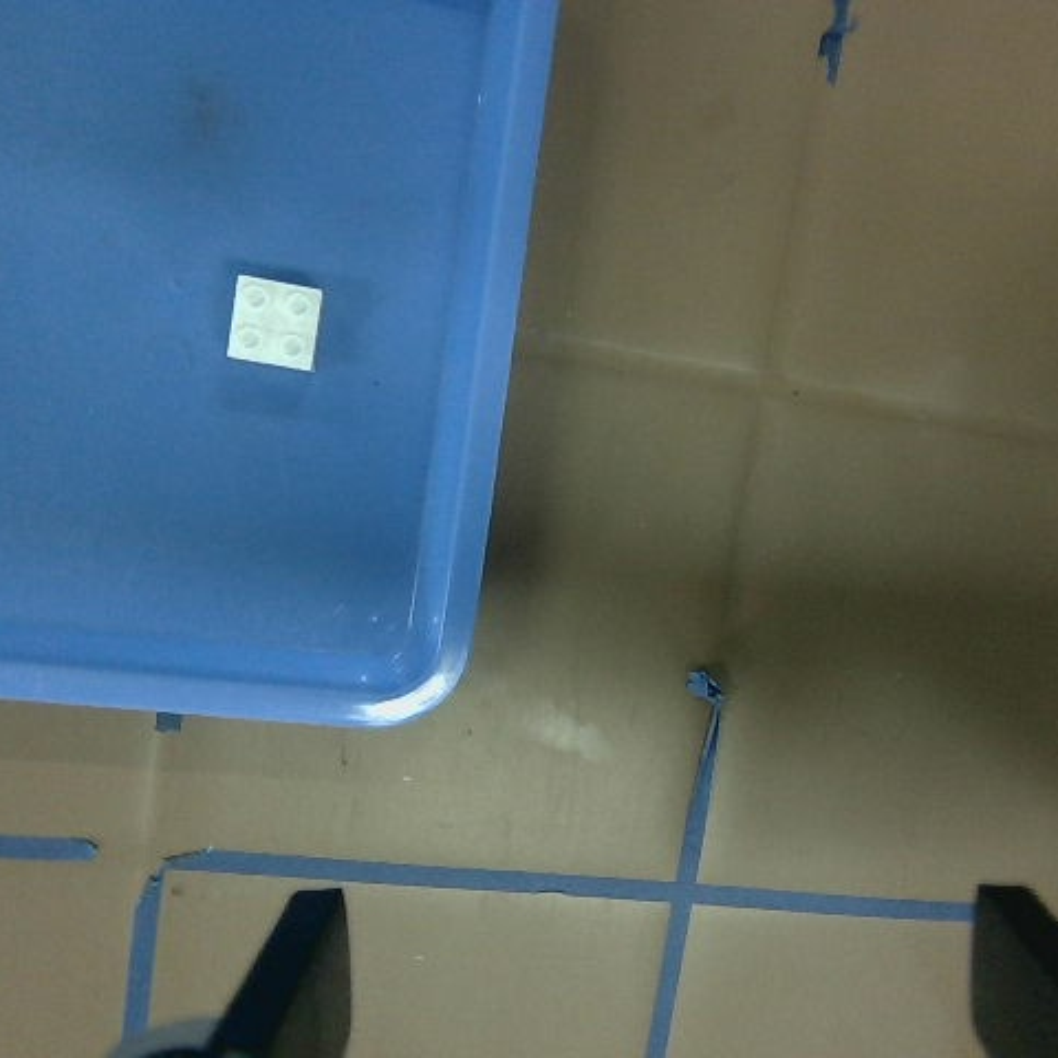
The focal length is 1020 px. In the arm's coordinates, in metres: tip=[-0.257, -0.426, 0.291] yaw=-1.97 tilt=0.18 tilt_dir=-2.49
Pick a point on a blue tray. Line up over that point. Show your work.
Blue tray: pixel (126, 516)
Spot straight below the gripper: (505, 534)
Gap right in the image ~ -0.154 m
Gap up in the image ~ 0.014 m
Image right, in the arm's axes = (cos(yaw), sin(yaw)) = (cos(-1.97), sin(-1.97)) = (-0.389, -0.921)
Image up, in the arm's axes = (-sin(yaw), cos(yaw)) = (0.921, -0.389)
Move = gap right * image right + gap up * image up = -0.154 * (-0.389, -0.921) + 0.014 * (0.921, -0.389) = (0.073, 0.136) m
Goal = tip + move = (-0.257, -0.426) + (0.073, 0.136) = (-0.184, -0.290) m
Distance to move = sqrt(0.073**2 + 0.136**2) = 0.154 m
Lined up to begin with (within 0.02 m)? 0.154 >= 0.02, so no
